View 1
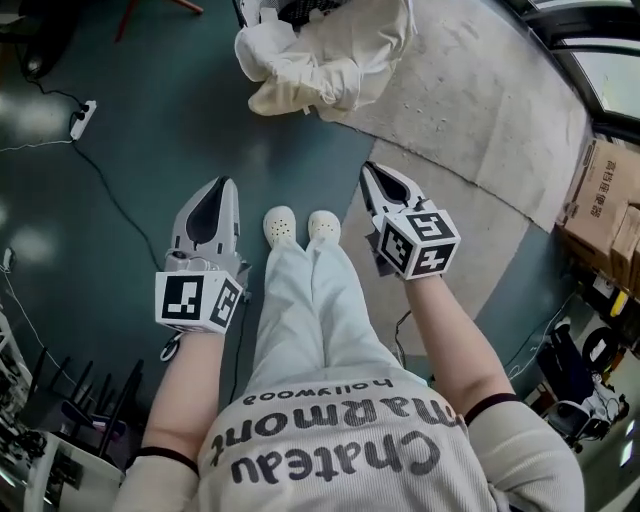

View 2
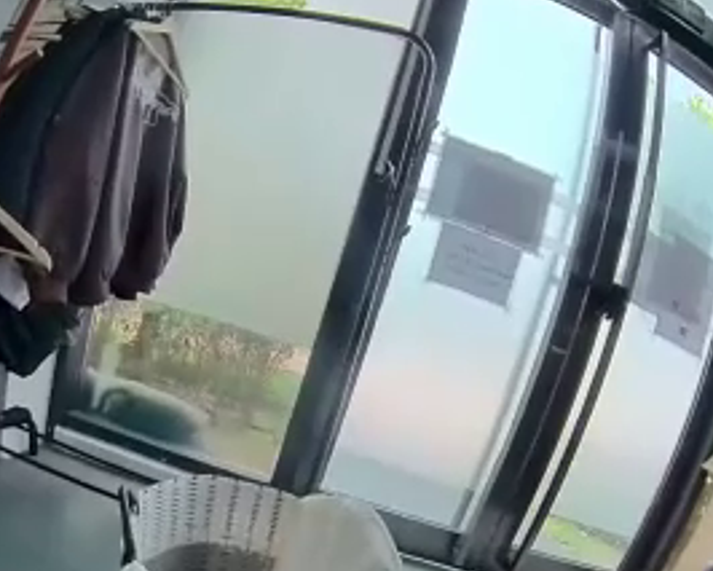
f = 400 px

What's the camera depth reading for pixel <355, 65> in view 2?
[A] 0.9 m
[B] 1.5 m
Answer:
[B]
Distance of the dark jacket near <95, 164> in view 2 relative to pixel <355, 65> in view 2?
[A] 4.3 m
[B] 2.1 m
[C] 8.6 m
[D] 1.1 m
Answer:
[D]
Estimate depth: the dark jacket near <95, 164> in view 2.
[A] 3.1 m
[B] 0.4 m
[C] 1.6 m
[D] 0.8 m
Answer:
[D]
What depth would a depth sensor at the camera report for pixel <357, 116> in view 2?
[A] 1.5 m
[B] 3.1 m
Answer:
[A]
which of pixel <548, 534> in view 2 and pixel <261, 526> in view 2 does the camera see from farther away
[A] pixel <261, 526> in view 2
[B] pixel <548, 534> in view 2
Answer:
[B]
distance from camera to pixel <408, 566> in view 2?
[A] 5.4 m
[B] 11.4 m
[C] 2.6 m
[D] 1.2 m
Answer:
[D]
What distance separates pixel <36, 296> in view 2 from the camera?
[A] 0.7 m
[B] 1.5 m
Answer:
[A]
